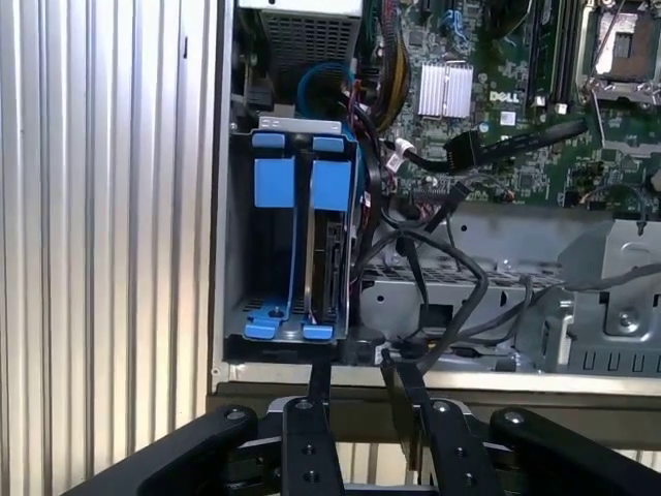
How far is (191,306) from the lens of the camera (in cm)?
38.3

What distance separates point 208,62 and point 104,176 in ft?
0.454

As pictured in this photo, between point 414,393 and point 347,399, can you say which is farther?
point 347,399

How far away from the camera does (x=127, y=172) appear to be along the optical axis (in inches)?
14.44

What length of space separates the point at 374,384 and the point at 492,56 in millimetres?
295

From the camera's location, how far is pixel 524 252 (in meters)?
0.382

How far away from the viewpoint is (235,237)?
0.853ft

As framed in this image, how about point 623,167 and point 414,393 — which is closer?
point 414,393

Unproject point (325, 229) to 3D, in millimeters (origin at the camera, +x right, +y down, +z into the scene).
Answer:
(-3, -13, 229)

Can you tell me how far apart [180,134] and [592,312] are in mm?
367

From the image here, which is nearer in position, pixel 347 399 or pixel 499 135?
pixel 347 399

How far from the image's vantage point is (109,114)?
0.361 metres

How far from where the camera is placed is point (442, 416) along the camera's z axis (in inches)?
4.26

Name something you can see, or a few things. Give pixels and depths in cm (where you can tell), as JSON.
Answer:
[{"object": "motherboard", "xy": [485, 135]}, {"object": "drive cage", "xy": [235, 259], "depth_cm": 26.5}, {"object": "black cable connector", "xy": [362, 344]}, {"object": "disk", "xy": [333, 264], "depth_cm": 23.1}]

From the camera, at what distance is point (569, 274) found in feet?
1.066

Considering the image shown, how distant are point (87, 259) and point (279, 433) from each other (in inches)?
13.50

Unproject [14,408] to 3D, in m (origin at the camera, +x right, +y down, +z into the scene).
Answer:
(-0.300, 0.148, 0.383)

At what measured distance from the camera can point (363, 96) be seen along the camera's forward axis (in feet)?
1.058
